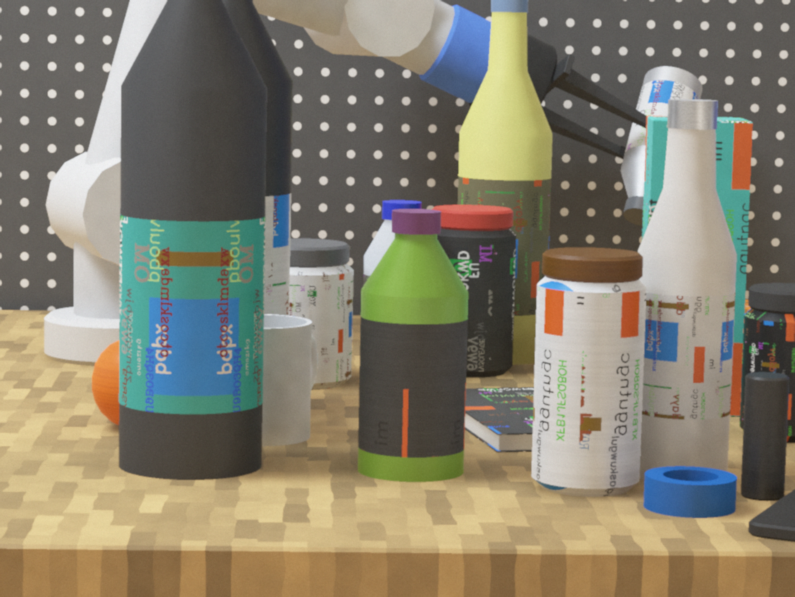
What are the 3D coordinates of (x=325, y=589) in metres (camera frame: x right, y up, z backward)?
(-0.038, -0.153, -1.142)

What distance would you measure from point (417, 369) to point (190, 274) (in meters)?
0.147

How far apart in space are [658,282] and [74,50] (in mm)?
868

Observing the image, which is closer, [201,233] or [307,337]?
[201,233]

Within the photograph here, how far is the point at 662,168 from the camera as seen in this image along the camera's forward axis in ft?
5.026

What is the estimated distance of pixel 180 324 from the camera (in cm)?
128.8

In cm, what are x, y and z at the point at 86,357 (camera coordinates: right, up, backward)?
(-24.5, -4.7, -171.2)

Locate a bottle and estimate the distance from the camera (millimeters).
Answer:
(412,358), 1299 millimeters

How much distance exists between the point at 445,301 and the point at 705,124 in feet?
0.621

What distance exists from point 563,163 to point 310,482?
811 millimetres

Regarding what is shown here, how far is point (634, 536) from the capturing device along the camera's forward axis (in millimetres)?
1180

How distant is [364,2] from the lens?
1.848 metres

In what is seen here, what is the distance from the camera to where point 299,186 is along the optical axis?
2.040 m

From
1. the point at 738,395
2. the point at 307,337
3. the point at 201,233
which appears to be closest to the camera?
the point at 201,233

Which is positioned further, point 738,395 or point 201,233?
point 738,395

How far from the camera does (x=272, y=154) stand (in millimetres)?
1473

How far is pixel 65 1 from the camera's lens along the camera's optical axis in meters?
2.008

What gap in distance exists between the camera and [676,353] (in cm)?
130.9
